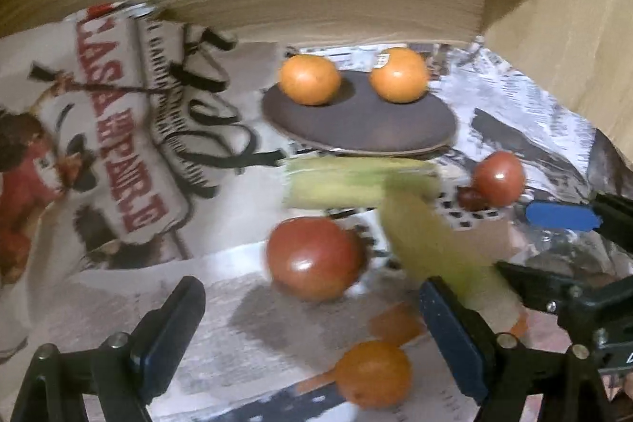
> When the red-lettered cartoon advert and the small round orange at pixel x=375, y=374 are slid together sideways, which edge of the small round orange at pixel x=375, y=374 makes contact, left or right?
left
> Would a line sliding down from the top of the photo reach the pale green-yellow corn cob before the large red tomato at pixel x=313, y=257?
yes
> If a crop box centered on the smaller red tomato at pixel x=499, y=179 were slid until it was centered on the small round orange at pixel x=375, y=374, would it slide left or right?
left
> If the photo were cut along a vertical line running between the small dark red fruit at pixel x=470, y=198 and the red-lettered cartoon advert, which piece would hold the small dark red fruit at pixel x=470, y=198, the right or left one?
right
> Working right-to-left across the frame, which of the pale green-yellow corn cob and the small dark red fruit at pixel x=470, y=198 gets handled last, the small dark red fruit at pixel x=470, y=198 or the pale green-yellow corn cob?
the pale green-yellow corn cob
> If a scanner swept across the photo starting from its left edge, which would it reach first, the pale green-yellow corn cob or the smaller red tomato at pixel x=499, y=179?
the pale green-yellow corn cob
